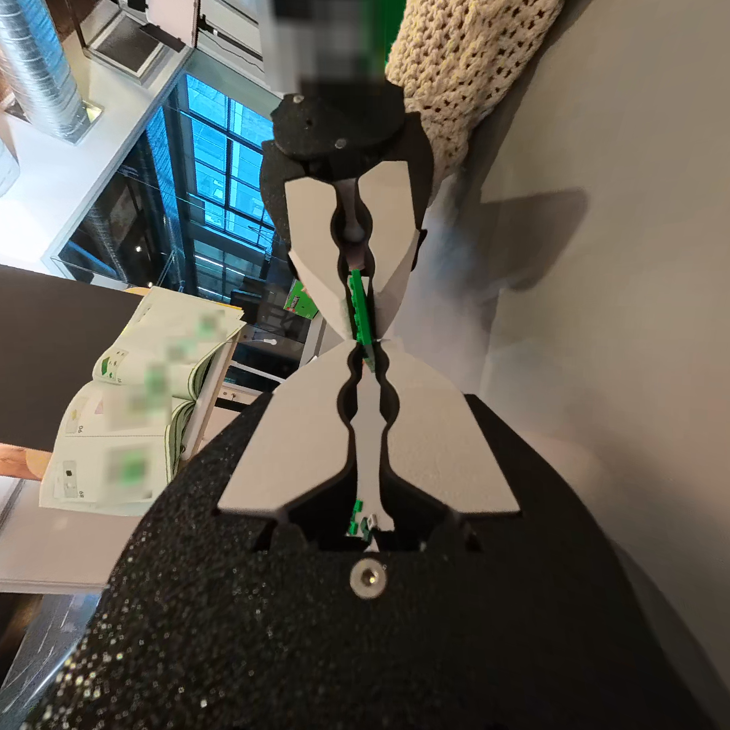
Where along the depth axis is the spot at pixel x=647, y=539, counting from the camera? 8.5 cm
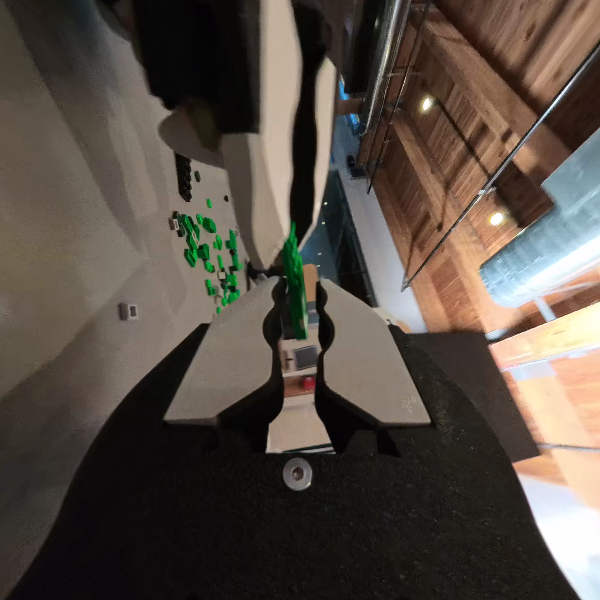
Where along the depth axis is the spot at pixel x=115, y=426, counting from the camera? 6.1 cm
